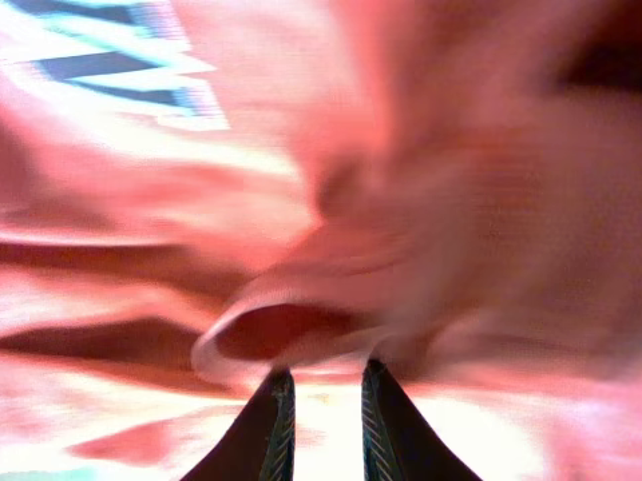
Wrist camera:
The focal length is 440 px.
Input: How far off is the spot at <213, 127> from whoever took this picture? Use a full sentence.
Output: The spot at <213, 127> is at a depth of 10.5 cm.
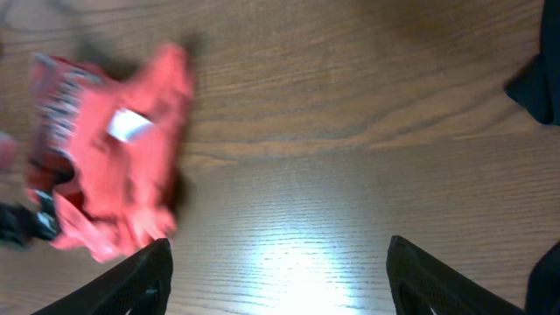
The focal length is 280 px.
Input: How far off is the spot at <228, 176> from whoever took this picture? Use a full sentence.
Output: The spot at <228, 176> is at a depth of 32.5 cm.
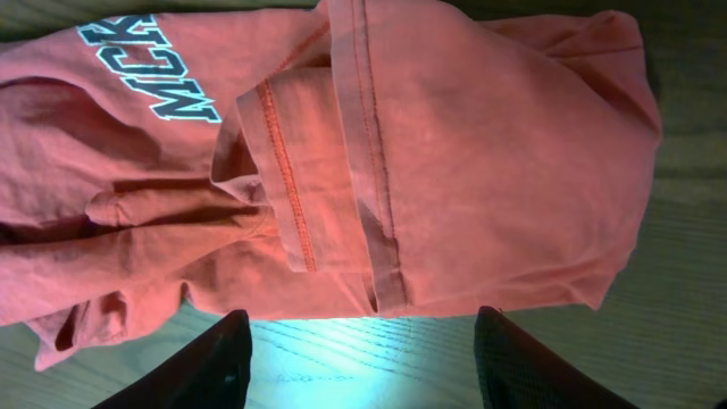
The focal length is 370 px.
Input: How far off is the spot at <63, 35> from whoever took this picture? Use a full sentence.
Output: The spot at <63, 35> is at a depth of 21.5 cm.
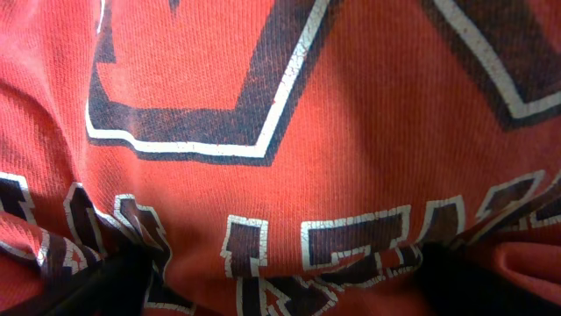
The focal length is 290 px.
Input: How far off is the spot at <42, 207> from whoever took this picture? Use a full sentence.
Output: The spot at <42, 207> is at a depth of 8.2 cm.
